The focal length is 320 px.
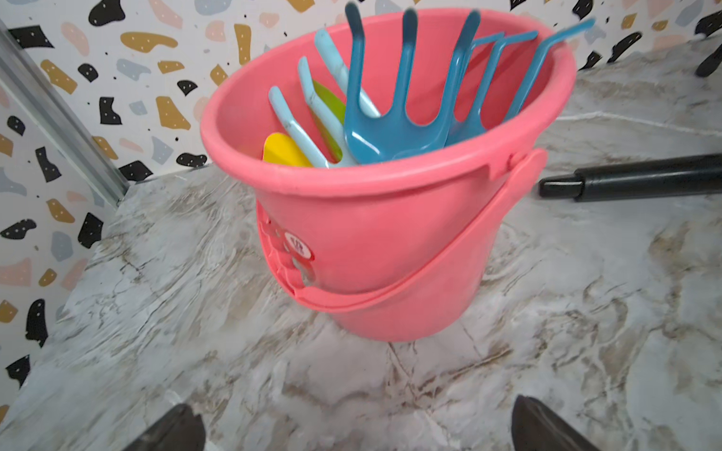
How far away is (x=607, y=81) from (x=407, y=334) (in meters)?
0.494

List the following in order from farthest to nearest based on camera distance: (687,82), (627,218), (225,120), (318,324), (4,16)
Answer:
(687,82) → (4,16) → (627,218) → (318,324) → (225,120)

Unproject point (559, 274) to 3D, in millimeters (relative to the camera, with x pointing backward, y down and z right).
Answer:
(-282, 41, 174)

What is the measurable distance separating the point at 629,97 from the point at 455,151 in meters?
0.487

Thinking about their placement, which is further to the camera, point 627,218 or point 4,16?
point 4,16

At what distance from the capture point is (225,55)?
0.457m

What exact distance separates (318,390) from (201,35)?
1.468 feet

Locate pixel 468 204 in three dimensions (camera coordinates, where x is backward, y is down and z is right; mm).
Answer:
(-147, -8, 49)

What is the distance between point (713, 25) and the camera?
21.56 inches

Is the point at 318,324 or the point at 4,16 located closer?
the point at 318,324

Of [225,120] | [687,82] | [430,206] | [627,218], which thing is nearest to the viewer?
[430,206]

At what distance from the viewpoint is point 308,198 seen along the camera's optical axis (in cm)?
13.6

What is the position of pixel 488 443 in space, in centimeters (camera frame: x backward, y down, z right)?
(-20.6, 13.4, 8.3)

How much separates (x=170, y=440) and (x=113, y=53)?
1.723 ft

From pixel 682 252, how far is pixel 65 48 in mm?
717

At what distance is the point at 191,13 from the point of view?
421 mm

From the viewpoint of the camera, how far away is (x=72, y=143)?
0.462 metres

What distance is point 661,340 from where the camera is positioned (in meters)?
0.233

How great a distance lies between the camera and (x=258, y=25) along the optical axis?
1.453 ft

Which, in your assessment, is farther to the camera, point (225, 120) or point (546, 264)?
point (546, 264)

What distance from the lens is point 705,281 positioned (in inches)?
10.17

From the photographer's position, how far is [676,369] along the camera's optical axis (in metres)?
0.219

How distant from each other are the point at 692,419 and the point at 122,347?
450 millimetres
